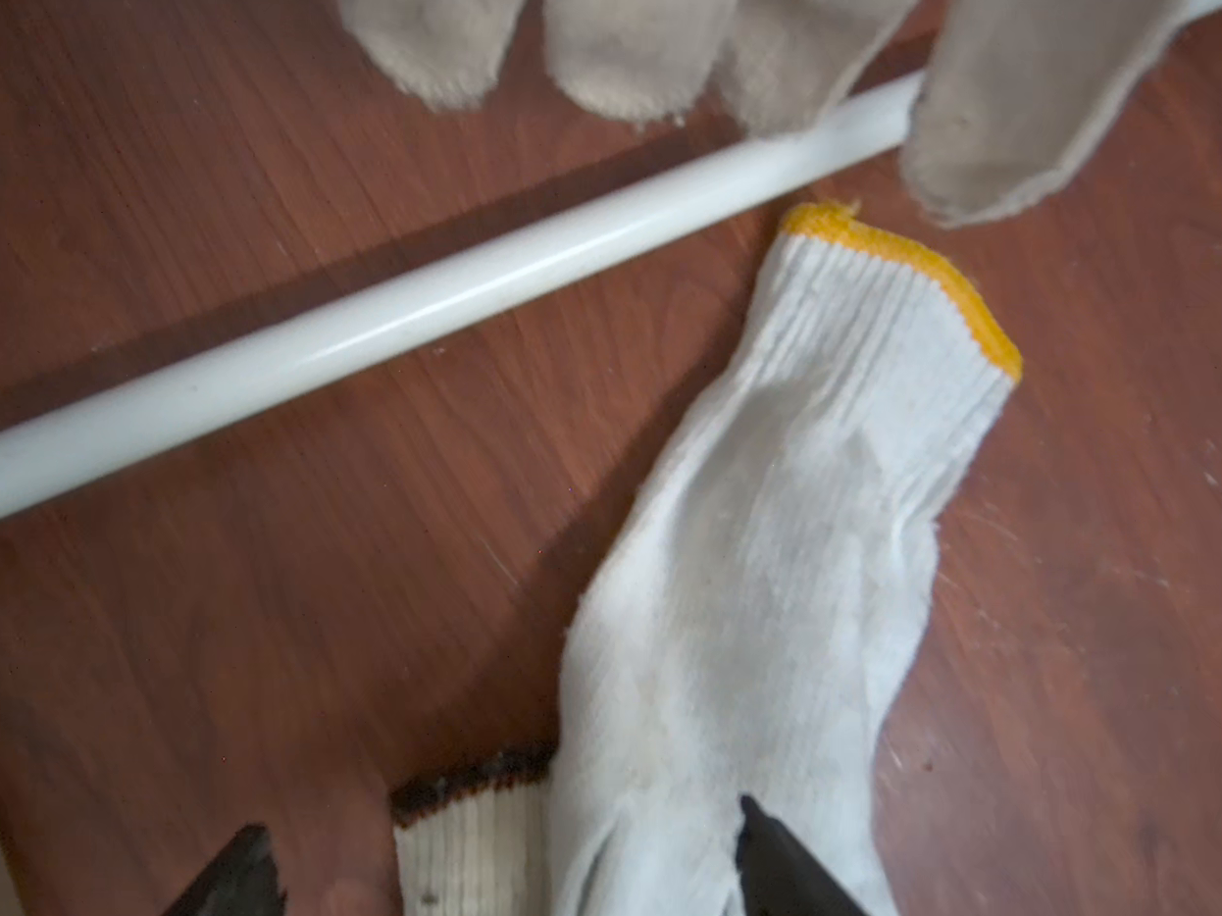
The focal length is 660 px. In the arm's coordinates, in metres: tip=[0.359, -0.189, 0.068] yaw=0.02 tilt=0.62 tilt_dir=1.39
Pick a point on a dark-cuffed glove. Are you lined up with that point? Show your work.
Dark-cuffed glove: at (466, 883)
Spot straight below the gripper: (489, 762)
Offset right in the picture ≈ -0.004 m
Offset up in the picture ≈ -0.018 m
Picture right, in the arm's axes = (cos(yaw), sin(yaw)) = (cos(0.02), sin(0.02)) = (1.000, 0.020)
Picture up, in the arm's axes = (-sin(yaw), cos(yaw)) = (-0.020, 1.000)
Move = offset right × picture right + offset up × picture up = -0.004 × (1.000, 0.020) + (-0.018) × (-0.020, 1.000) = (-0.004, -0.018) m
New position = tip + move = (0.359, -0.189) + (-0.004, -0.018) = (0.355, -0.207) m
Length of the move = √((-0.004)² + (-0.018)²) = 0.018 m
Lined up (within 0.02 m)? 0.018 < 0.02, so yes
